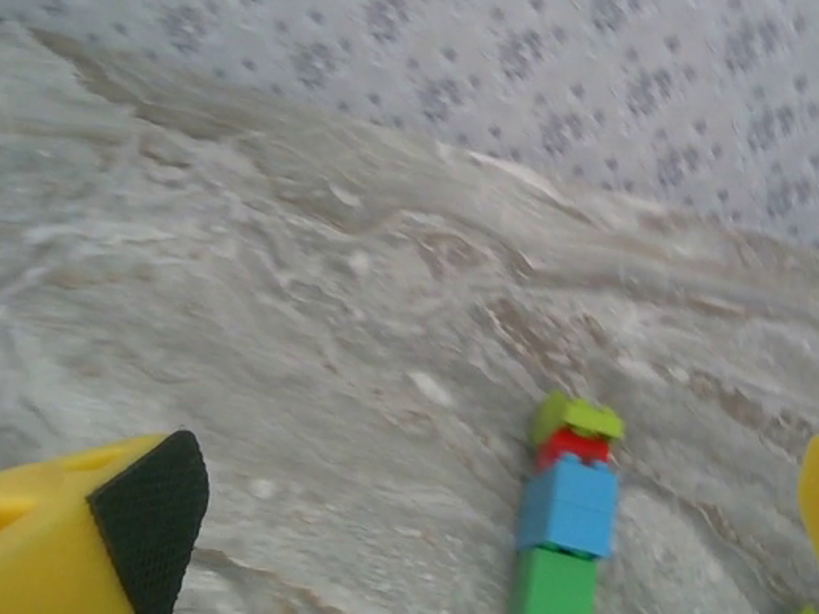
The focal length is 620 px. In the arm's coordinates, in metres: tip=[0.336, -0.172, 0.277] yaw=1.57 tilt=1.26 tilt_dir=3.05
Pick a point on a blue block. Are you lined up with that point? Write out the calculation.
Blue block: pixel (568, 512)
Going straight down, the gripper lands: below the image
Offset right in the image ≈ 0.092 m
Offset up in the image ≈ 0.080 m
Image right, in the arm's axes = (cos(yaw), sin(yaw)) = (cos(1.57), sin(1.57)) = (0.001, 1.000)
Image up, in the arm's axes = (-sin(yaw), cos(yaw)) = (-1.000, 0.001)
Move = offset right × image right + offset up × image up = 0.092 × (0.001, 1.000) + 0.080 × (-1.000, 0.001) = (-0.080, 0.092) m
New position = tip + move = (0.336, -0.172) + (-0.080, 0.092) = (0.256, -0.080) m
Distance to move = √((-0.080)² + 0.092²) = 0.122 m
Lined up (within 0.02 m)? 0.122 ≥ 0.02, so no
